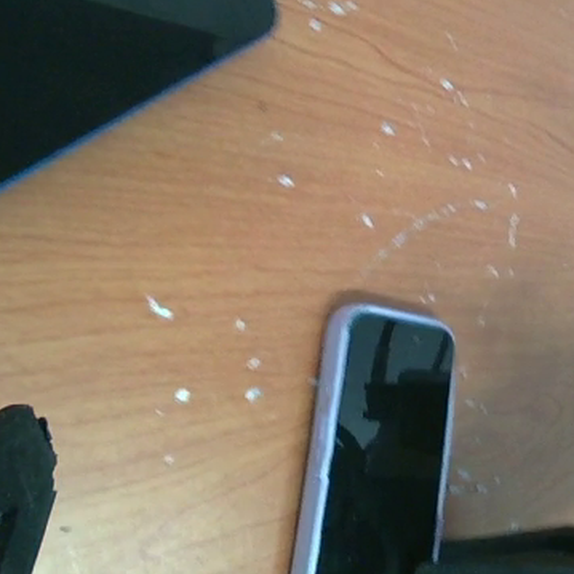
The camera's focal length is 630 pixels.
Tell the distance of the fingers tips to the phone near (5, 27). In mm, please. About 155mm straight-line.
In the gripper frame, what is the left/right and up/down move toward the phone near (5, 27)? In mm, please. It's 98mm left and 45mm up.
